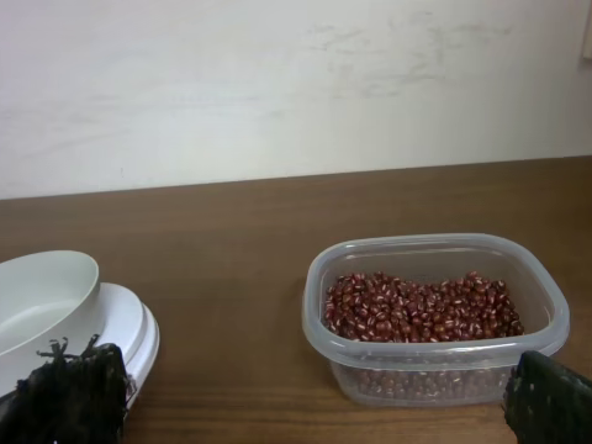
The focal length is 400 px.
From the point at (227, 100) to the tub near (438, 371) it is 48 cm.
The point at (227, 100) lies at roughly 58 cm from the camera.
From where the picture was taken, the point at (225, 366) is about 32 cm away.
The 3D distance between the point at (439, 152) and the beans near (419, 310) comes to 38 cm.
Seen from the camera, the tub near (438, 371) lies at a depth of 21 cm.
